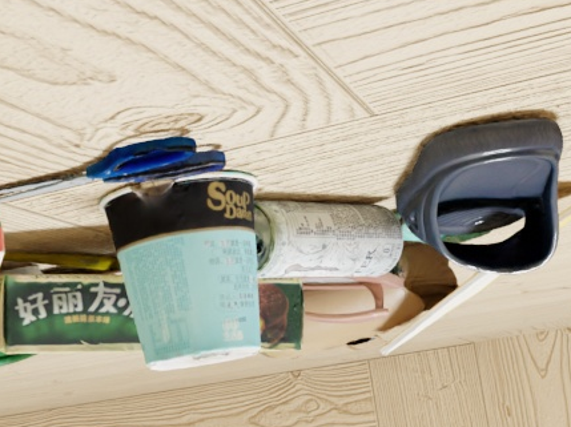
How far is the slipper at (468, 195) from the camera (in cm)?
87.1
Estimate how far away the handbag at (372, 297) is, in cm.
117.3
